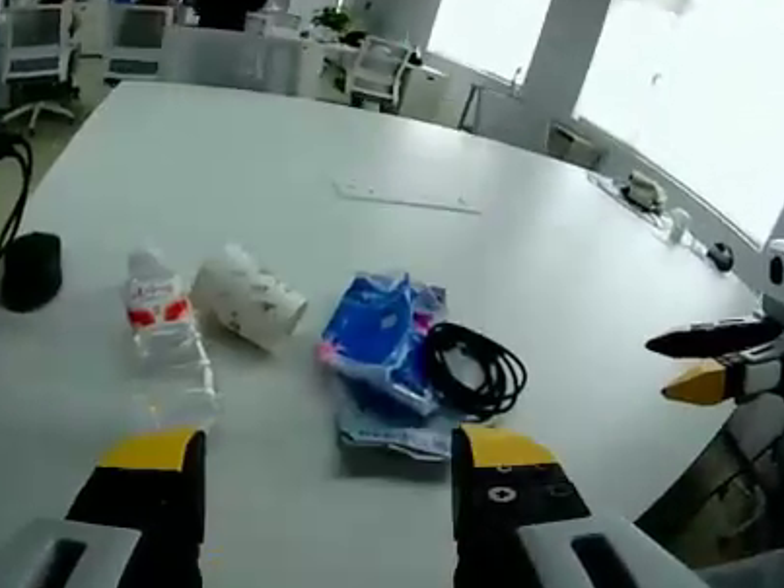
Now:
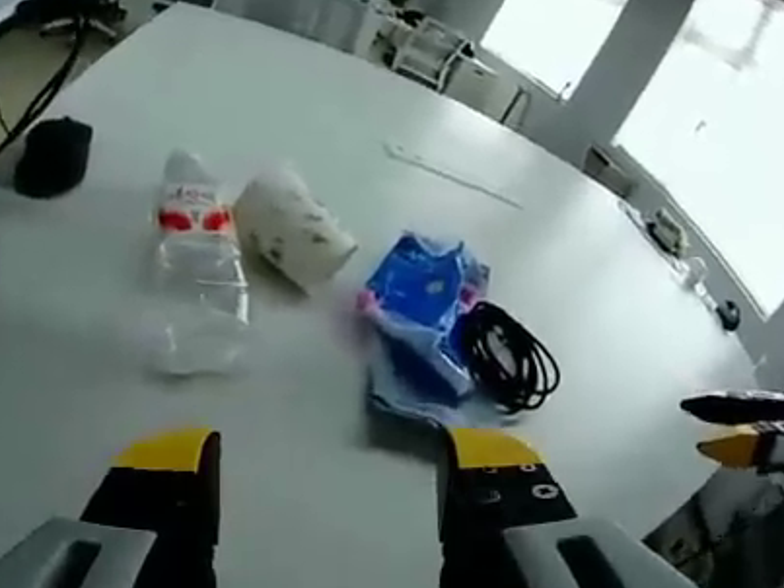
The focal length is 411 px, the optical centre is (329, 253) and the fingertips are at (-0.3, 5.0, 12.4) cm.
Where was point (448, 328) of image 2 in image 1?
[400, 359]
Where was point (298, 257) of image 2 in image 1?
[254, 325]
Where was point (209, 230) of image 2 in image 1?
[170, 321]
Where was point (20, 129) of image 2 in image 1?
out of view
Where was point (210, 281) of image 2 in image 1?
[179, 365]
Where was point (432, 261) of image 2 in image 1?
[384, 297]
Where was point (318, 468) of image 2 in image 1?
[298, 502]
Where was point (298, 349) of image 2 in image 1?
[268, 404]
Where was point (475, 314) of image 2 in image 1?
[433, 336]
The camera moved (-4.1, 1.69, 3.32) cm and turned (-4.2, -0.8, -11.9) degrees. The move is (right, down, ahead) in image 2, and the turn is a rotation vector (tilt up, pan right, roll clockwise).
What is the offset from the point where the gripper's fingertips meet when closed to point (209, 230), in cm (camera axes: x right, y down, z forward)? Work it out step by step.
Same point in image 1: (170, 321)
Lens distortion: too large to triangulate
Depth by eye: about 23.9 cm
Right of the camera: about -7.2 cm
Down from the camera: about -1.4 cm
From the fingertips = (right, down, depth) - fingertips = (-7.2, -1.4, 23.9) - (-0.3, 5.0, 12.4) = (-6.9, -6.4, 11.5) cm
Between the fingers? no
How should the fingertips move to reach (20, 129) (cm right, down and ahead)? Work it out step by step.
Same point in image 1: out of view, so can't triangulate
Depth by eye: about 21.1 cm
Right of the camera: about -20.9 cm
Down from the camera: about -8.4 cm
From the fingertips = (right, down, depth) - fingertips = (-20.9, -8.4, 21.1) - (-0.3, 5.0, 12.4) = (-20.6, -13.4, 8.7) cm
Between the fingers? no
